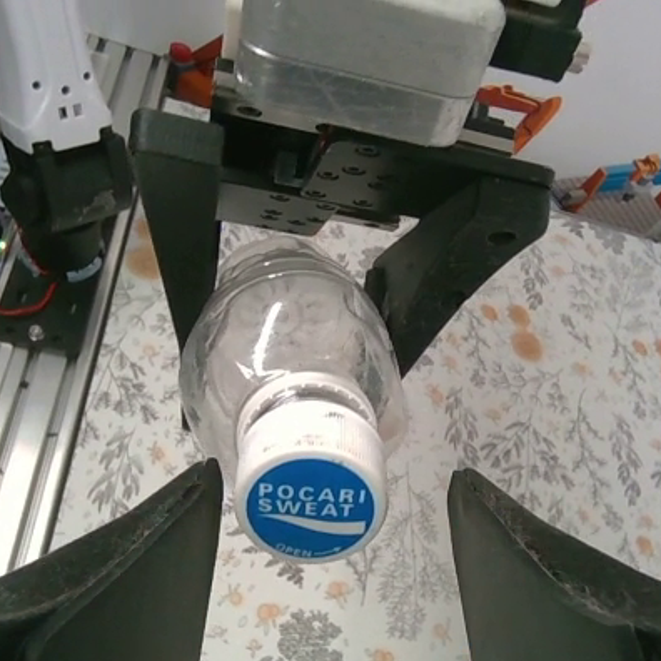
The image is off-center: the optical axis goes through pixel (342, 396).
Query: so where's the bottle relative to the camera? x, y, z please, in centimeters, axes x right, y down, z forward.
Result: (-1.0, 0.7, 12.2)
